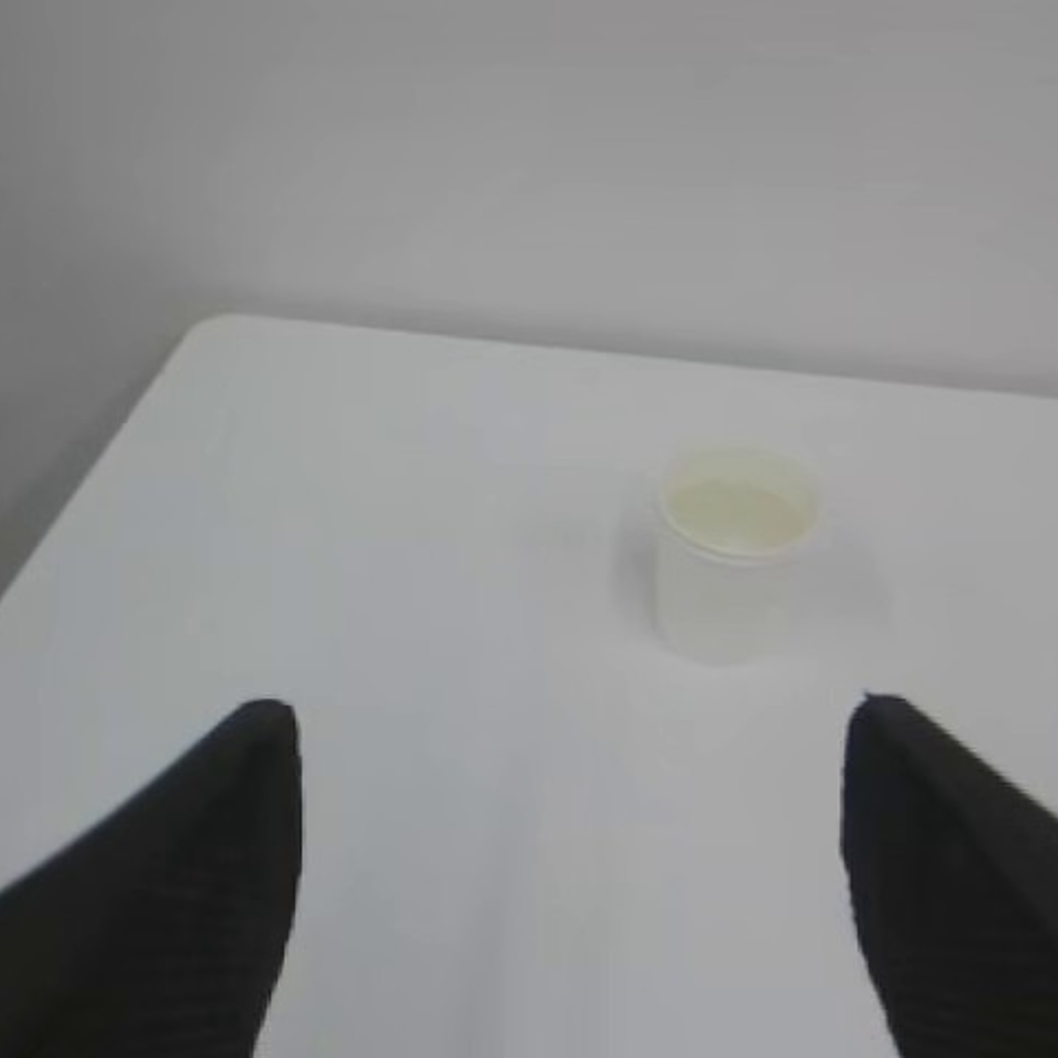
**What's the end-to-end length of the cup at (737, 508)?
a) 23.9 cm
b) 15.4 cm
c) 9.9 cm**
c

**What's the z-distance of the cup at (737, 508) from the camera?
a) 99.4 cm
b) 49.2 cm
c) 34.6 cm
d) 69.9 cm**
b

